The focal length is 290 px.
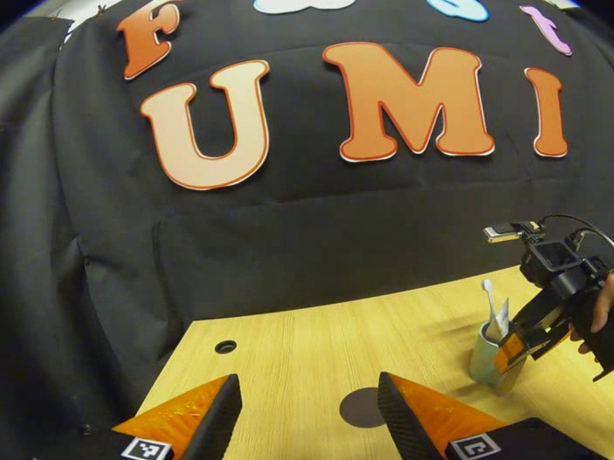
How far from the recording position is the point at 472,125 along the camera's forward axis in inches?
21.10

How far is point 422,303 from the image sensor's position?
657 millimetres

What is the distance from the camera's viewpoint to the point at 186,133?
22.32 inches

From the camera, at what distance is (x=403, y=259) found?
0.690 m

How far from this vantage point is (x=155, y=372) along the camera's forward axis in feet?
2.062

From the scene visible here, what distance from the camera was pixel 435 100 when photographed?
0.520m

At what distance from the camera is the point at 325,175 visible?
1.992 feet

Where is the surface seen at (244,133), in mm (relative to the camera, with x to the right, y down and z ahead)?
(-135, -243, 569)

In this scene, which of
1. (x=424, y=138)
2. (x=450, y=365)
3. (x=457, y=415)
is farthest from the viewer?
(x=424, y=138)

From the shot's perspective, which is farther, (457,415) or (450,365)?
(450,365)

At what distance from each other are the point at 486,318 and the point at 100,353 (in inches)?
40.05

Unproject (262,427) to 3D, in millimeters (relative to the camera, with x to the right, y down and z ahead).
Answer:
(-75, 365, 347)

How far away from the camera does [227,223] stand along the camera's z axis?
647 millimetres

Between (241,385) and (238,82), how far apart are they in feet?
2.366

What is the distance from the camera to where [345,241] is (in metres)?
0.668

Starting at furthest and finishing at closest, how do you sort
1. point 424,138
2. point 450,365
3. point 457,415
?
point 424,138 > point 450,365 > point 457,415

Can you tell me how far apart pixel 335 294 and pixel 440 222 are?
351 millimetres

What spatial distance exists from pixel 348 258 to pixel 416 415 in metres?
0.603

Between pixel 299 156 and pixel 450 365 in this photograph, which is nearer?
pixel 450 365

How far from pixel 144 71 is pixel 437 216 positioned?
84.6 centimetres

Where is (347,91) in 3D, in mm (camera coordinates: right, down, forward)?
(84, -340, 527)

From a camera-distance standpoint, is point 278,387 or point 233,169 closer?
point 278,387

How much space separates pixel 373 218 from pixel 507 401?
52.6cm
